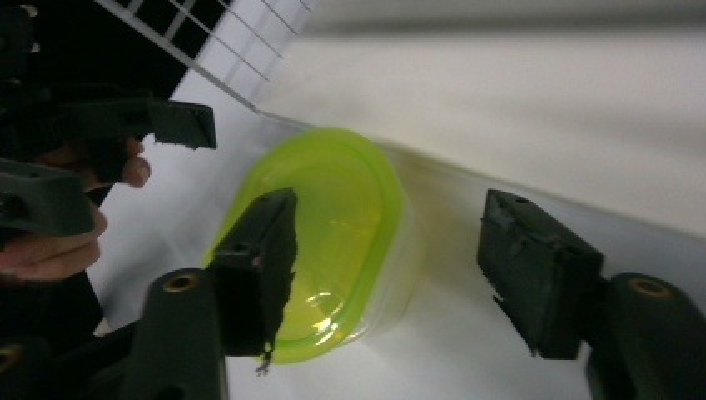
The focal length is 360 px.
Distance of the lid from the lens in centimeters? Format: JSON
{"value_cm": 15.9}

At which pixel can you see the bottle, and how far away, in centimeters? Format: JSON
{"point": null, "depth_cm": null}

